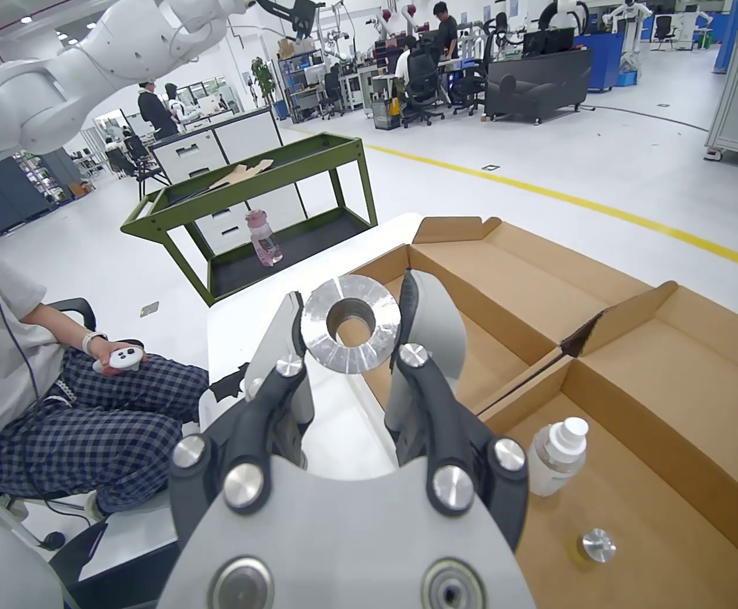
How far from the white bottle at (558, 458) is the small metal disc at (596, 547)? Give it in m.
~0.083 m
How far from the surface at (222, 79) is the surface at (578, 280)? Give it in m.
~6.651 m
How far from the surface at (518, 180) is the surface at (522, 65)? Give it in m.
~1.722 m
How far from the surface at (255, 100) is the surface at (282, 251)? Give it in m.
~5.370 m
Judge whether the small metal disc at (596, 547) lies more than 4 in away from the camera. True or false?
true
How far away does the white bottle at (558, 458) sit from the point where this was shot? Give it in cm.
~21.7 cm
